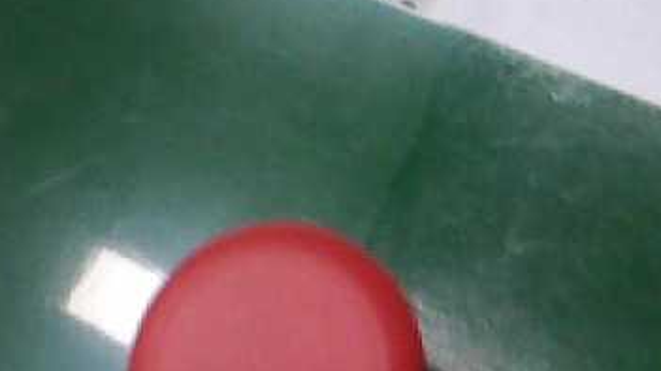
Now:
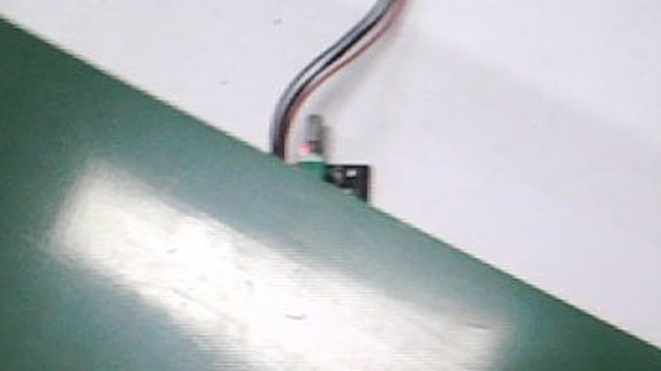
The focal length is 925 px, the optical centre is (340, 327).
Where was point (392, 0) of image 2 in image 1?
out of view
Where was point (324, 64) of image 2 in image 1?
out of view
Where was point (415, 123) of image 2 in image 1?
[523, 10]
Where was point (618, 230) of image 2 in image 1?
out of view
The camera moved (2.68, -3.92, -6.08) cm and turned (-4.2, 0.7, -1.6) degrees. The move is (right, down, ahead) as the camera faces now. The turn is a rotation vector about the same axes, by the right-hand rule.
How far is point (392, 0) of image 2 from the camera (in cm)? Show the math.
Same point in image 1: out of view, so can't triangulate
Depth by eye ≈ 33.1 cm
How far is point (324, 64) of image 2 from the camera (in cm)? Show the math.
Same point in image 1: out of view, so can't triangulate
Depth by eye ≈ 31.9 cm
